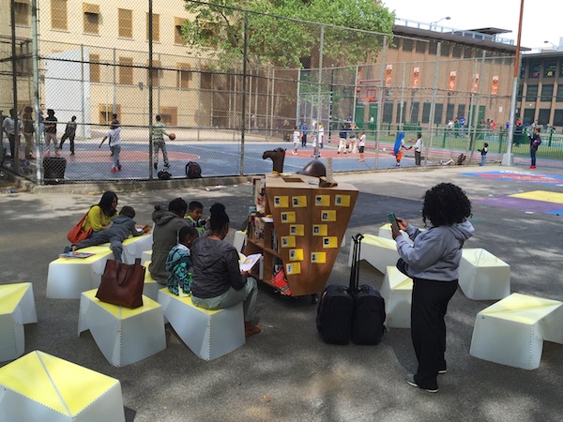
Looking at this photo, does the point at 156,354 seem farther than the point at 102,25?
No

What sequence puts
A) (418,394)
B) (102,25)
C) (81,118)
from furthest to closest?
(102,25) > (81,118) > (418,394)

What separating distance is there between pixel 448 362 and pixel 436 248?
149 cm

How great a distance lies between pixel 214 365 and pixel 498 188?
569 inches

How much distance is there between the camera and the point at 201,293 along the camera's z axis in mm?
4793

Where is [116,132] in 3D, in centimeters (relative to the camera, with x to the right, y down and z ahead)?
(-500, -238, 1602)

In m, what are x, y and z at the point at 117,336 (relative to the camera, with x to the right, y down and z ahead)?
(-1.41, 1.08, 4.56)

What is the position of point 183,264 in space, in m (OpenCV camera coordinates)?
(-0.96, 0.53, 5.17)

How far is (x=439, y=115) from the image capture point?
5150cm

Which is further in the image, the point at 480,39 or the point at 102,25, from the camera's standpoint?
the point at 480,39

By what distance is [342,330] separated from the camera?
5.14 metres

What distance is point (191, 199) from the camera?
12641mm

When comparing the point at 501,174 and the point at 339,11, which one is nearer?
the point at 501,174

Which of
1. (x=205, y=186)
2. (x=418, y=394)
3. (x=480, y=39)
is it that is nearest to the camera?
(x=418, y=394)

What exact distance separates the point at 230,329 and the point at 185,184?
990cm

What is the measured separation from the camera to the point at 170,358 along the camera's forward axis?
4785mm

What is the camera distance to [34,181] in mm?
13062

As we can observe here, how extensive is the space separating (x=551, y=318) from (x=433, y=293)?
5.70ft

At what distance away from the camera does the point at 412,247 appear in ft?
13.9

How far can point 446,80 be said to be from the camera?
147ft

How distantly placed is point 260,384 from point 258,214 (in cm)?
251

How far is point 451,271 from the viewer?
414cm

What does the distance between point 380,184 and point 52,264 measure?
1246 centimetres
